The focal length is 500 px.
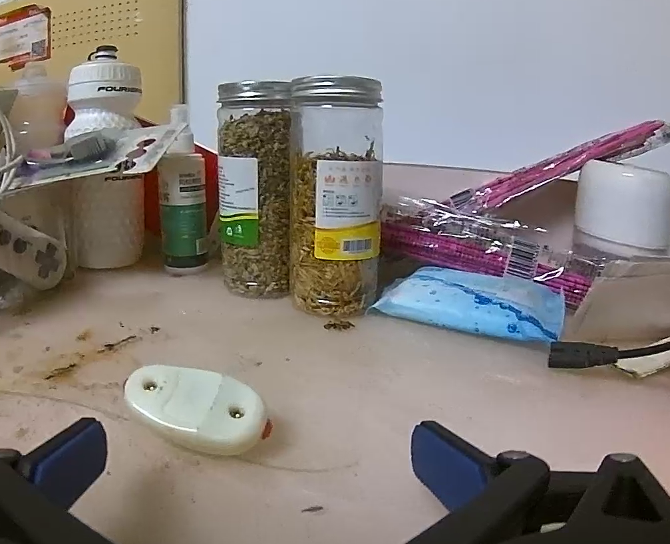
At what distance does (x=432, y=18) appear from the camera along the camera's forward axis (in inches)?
16.99

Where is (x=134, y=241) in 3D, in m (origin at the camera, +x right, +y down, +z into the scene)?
(-0.175, -0.028, 0.409)

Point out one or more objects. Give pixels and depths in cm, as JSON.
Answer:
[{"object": "stained tabletop", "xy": [394, 390], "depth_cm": 22.8}, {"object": "power strip", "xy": [8, 240], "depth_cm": 27.3}]

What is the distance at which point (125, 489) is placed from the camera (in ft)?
0.485

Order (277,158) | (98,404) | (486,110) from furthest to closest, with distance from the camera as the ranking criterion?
1. (486,110)
2. (277,158)
3. (98,404)

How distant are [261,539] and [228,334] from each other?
0.523 ft

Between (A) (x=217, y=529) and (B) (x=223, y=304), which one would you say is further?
(B) (x=223, y=304)

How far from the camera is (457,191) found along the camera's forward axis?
38.8cm

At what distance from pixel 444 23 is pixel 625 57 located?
0.189 m

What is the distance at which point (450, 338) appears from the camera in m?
0.289

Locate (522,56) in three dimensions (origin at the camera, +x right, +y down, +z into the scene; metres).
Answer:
(0.187, -0.208, 0.423)

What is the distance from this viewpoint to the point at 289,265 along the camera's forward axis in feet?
1.090

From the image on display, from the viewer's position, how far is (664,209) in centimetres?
30.8

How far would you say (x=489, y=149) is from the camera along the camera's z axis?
0.452 m

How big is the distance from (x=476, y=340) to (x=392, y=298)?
2.36 inches

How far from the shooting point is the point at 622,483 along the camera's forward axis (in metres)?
0.077

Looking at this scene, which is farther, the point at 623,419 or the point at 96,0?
the point at 96,0

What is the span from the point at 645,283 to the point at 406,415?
161mm
